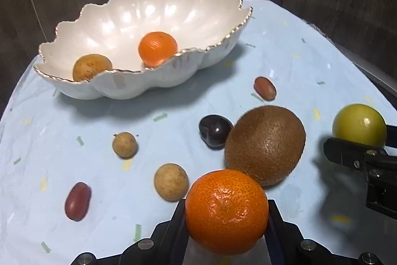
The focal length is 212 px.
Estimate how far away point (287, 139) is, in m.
0.135
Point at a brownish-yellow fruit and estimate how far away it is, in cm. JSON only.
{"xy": [92, 67], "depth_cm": 17.5}
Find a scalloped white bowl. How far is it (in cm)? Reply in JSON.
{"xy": [215, 6], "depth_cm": 26.8}
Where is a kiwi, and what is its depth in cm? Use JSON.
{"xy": [265, 145], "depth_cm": 13.2}
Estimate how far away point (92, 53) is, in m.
0.250
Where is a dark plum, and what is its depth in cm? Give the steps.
Pixel: (215, 127)
Endpoints: (207, 146), (219, 115)
Size in the image = √((219 - 207)² + (146 - 115)²) = 33 px
Actual size ≈ 2.7 cm
Depth = focal length · actual size / size in the image = 212 · 2.7 / 33 = 17.3 cm
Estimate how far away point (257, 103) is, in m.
0.213
